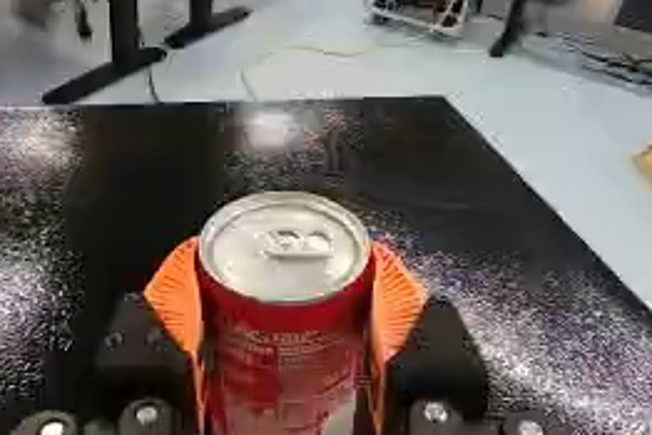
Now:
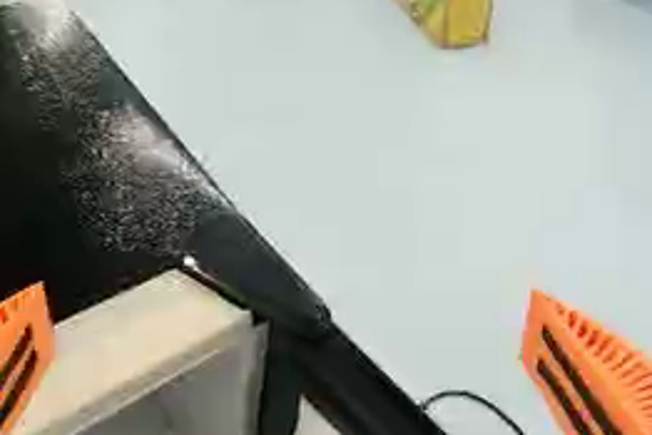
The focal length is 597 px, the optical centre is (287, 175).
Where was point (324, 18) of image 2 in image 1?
[559, 173]
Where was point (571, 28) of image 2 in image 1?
out of view
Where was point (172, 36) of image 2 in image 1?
hidden
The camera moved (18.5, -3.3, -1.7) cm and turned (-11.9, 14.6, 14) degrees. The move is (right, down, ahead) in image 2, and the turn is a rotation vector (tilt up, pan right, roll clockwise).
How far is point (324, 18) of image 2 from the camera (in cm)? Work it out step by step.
Match in image 1: (559, 173)
Lens distortion: small
Without the rotation = (559, 173) rotated by (11.9, -14.6, -14) degrees = (375, 7)
Parallax in x = 375 − 324 = 51 px
Pixels from centre = 375 − 287 = 88 px
Depth = (focal length × move right − pixels from centre × move ahead) ÷ parallax = (597 × 18.5 − 88 × (-1.7)) ÷ 51 = (11044.5 − (-149.6)) ÷ 51 = 11194.1 ÷ 51 = 219.5 cm
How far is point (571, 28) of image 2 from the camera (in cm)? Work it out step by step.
Match in image 1: out of view, so can't triangulate
Depth ≈ 230.5 cm
